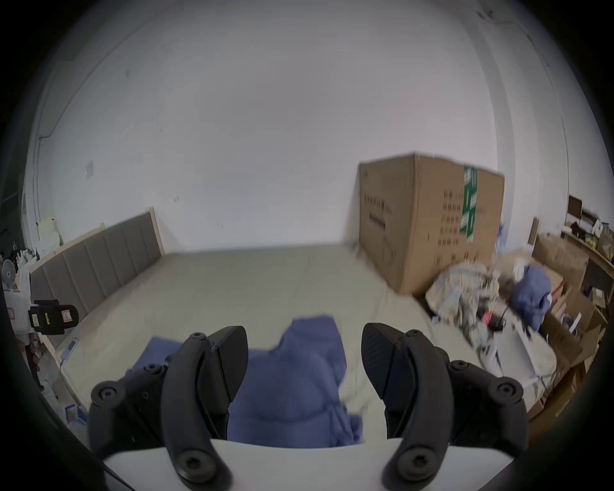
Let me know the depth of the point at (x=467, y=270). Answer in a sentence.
From the viewpoint of this photo, the point at (x=467, y=270) is 0.497 m away.

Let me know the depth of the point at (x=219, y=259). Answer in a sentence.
From the viewpoint of this photo, the point at (x=219, y=259) is 1.031 m away.

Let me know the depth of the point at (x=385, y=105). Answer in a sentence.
From the viewpoint of this photo, the point at (x=385, y=105) is 0.849 m away.

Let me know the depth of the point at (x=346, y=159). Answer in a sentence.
From the viewpoint of this photo, the point at (x=346, y=159) is 0.998 m away.

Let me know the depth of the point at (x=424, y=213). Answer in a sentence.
From the viewpoint of this photo, the point at (x=424, y=213) is 0.500 m away.

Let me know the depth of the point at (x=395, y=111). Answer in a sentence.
From the viewpoint of this photo, the point at (x=395, y=111) is 0.857 m away.

